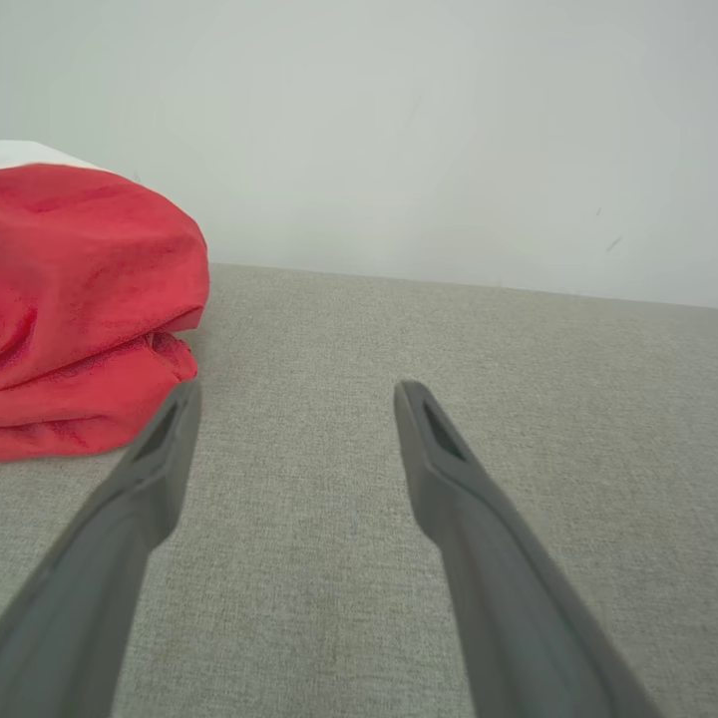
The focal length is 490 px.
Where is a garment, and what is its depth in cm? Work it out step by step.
Position in the image: (25, 360)
Edges: (22, 456), (32, 151)
Span in pixels = √((32 - 22)² + (456 - 151)²) = 305 px
True span ≈ 14.7 cm
Depth = focal length · true span / span in pixels = 490 · 14.7 / 305 = 23.6 cm
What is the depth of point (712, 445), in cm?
26.1
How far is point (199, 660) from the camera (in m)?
0.177
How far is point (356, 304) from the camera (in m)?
0.376
